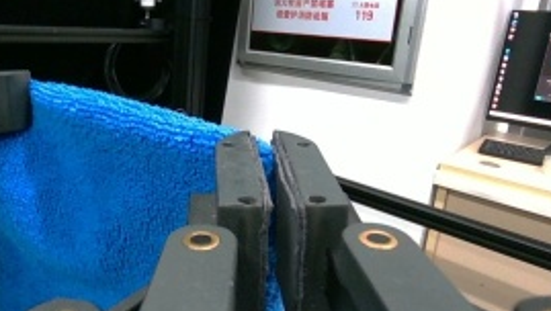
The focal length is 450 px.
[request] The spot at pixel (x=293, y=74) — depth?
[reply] That's 145 cm.
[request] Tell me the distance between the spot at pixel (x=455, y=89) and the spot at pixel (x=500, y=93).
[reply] Approximately 32 cm.
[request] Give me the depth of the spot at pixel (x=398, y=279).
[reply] 6 cm or so.
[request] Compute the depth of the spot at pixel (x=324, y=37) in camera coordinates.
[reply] Somewhere near 135 cm.
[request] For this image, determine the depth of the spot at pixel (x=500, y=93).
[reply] Estimated at 150 cm.
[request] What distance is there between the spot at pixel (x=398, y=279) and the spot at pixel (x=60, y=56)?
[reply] Straight line: 127 cm.
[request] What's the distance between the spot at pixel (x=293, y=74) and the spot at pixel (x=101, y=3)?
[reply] Approximately 63 cm.
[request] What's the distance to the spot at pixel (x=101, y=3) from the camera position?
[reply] Maybe 120 cm.
